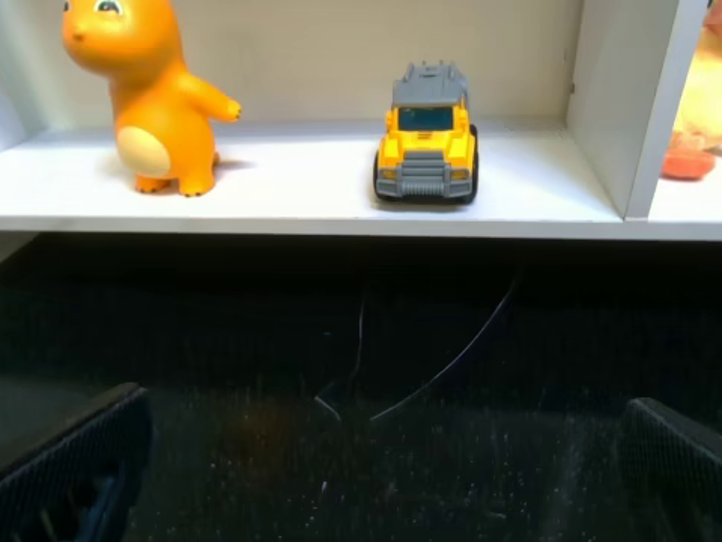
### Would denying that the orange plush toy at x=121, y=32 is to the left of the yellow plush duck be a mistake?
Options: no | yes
yes

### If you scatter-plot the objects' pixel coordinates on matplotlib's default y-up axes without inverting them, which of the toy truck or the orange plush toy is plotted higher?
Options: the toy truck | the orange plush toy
the toy truck

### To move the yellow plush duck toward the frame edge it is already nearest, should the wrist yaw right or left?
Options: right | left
left

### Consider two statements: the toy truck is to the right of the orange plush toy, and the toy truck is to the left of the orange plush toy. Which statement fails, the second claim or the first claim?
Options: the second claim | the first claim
the second claim

